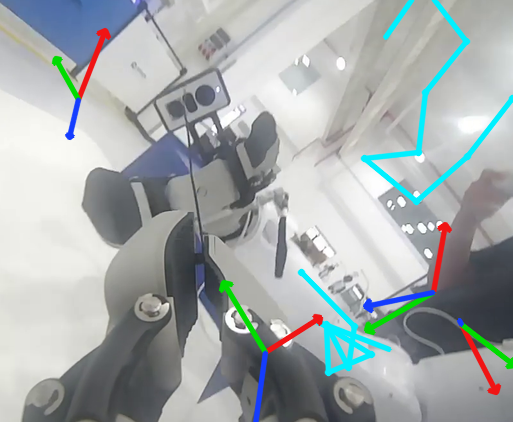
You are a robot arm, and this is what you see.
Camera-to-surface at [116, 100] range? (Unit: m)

about 4.40m

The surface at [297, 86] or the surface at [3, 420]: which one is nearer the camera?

the surface at [3, 420]

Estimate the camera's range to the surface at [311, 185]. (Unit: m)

about 7.57m

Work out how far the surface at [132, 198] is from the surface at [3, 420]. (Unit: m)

about 0.19m

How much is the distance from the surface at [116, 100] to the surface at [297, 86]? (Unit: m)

about 4.08m

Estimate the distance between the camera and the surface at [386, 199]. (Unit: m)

about 7.26m

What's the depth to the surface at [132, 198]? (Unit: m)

about 0.23m

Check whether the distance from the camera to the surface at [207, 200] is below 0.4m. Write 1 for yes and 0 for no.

1

